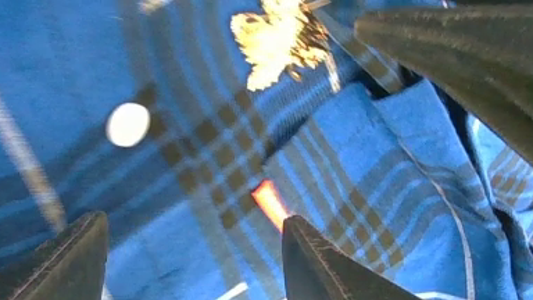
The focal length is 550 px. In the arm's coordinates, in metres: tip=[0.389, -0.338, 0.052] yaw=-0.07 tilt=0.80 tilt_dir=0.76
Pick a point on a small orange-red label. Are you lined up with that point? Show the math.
Small orange-red label: pixel (268, 200)
Going straight down, the gripper lands at: (154, 200)
Gap right in the image ≈ 0.044 m
Gap up in the image ≈ -0.011 m
Image right, in the arm's axes = (cos(yaw), sin(yaw)) = (cos(-0.07), sin(-0.07)) = (0.998, -0.070)
Image up, in the arm's axes = (-sin(yaw), cos(yaw)) = (0.070, 0.998)
Move = gap right × image right + gap up × image up = 0.044 × (0.998, -0.070) + (-0.011) × (0.070, 0.998) = (0.043, -0.014) m
Goal = tip + move = (0.389, -0.338) + (0.043, -0.014) = (0.432, -0.352) m
Length of the move = √(0.043² + (-0.014)²) = 0.045 m
Lined up (within 0.02 m)? 0.045 ≥ 0.02, so no
